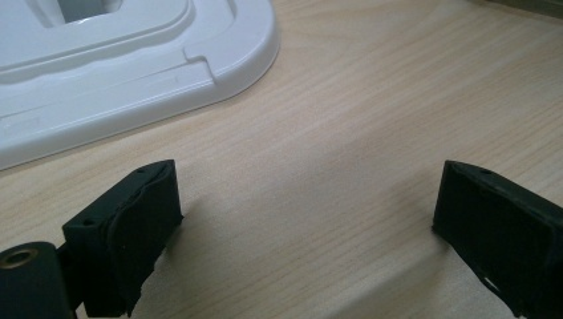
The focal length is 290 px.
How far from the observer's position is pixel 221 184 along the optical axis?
0.349 ft

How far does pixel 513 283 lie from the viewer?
0.214ft

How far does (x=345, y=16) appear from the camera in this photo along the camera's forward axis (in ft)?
0.48

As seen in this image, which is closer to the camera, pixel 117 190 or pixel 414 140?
pixel 117 190

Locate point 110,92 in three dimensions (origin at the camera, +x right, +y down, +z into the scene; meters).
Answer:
(-0.068, -0.026, 0.114)

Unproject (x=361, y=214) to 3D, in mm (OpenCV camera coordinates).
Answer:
(29, 20, 100)

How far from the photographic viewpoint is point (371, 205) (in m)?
0.10

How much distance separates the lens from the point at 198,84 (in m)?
0.12

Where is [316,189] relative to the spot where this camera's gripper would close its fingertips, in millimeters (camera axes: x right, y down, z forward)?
(3, 4, -8)

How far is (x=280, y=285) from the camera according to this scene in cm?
9.0

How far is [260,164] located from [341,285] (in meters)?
0.05

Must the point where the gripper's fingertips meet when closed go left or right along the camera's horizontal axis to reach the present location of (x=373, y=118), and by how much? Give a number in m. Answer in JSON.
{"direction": "right", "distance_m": 0.028}

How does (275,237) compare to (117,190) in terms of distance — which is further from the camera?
(275,237)

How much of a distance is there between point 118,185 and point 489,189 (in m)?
0.09

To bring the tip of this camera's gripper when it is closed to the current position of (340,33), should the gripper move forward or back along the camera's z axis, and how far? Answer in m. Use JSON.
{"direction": "forward", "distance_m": 0.029}

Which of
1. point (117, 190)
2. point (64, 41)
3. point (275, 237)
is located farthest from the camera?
point (64, 41)

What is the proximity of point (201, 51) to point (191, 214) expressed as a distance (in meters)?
0.07

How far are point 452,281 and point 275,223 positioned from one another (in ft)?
0.19

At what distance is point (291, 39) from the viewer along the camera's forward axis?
0.460 ft

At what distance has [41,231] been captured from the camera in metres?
0.10

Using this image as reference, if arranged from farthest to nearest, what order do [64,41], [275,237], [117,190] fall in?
[64,41]
[275,237]
[117,190]

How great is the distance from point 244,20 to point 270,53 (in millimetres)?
19

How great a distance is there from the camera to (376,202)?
0.336 ft

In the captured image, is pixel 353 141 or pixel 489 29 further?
pixel 489 29

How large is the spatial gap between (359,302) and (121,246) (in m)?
0.07

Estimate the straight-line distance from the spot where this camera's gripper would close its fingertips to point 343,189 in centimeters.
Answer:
1.5

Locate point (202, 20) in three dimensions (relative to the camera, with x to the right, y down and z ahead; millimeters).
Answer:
(-37, -66, 137)
